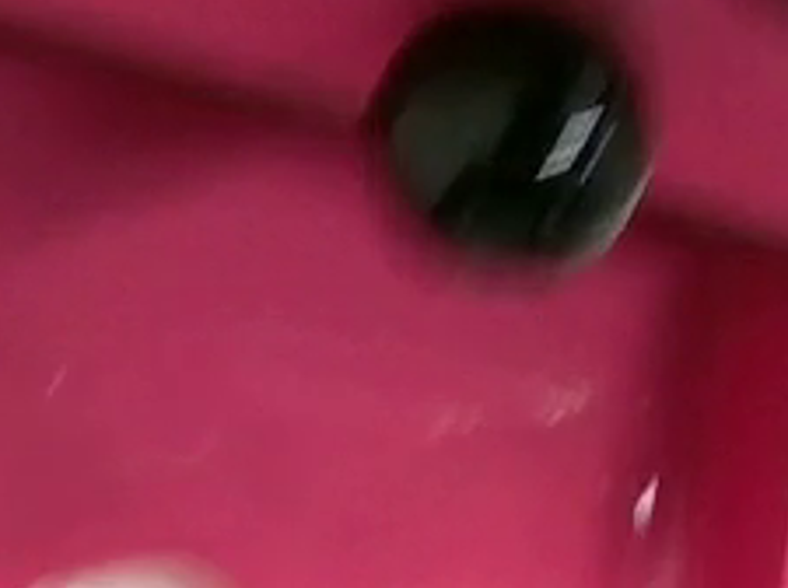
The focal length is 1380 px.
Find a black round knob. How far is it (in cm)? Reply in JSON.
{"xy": [509, 113], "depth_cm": 13.5}
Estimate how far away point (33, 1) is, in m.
0.144
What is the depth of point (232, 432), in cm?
21.7
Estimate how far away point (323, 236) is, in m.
0.224
